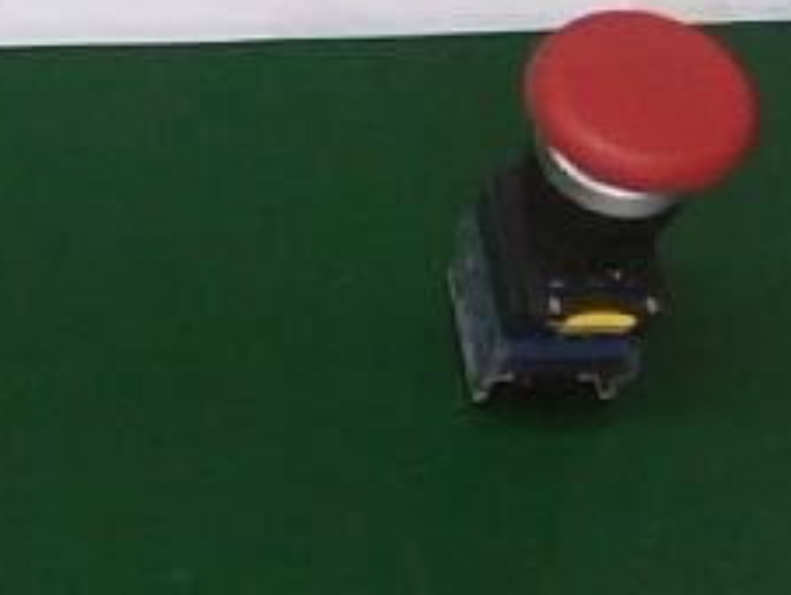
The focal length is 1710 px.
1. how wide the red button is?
~36 mm.
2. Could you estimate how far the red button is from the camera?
~281 mm.
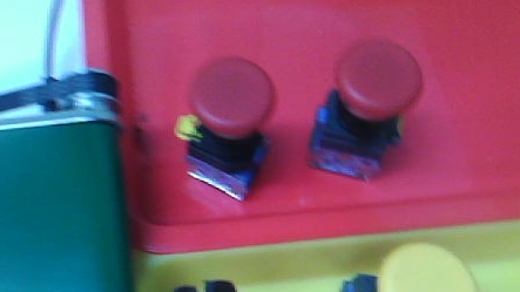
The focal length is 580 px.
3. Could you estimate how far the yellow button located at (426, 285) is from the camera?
~220 mm.
